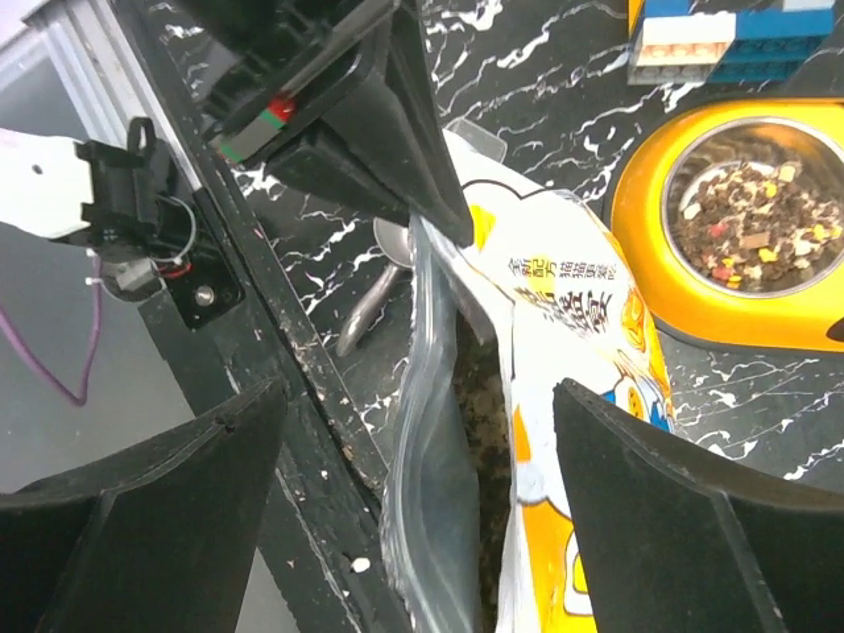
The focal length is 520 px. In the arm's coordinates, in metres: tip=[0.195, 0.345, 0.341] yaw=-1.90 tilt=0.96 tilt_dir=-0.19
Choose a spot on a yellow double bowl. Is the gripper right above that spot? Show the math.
Yellow double bowl: pixel (801, 317)
Going straight down, the gripper lands at: (441, 384)
Gap right in the picture ≈ 0.234 m
Gap up in the picture ≈ 0.042 m
Picture right, in the arm's axes = (cos(yaw), sin(yaw)) = (cos(-1.90), sin(-1.90)) = (-0.323, -0.946)
Picture up, in the arm's axes = (-sin(yaw), cos(yaw)) = (0.946, -0.323)
Move = gap right * picture right + gap up * picture up = 0.234 * (-0.323, -0.946) + 0.042 * (0.946, -0.323) = (-0.036, -0.235) m
Target = tip + move = (0.195, 0.345) + (-0.036, -0.235) = (0.159, 0.110) m
Length of the move = sqrt((-0.036)^2 + (-0.235)^2) = 0.238 m
Lined up (within 0.02 m)? 0.238 >= 0.02, so no
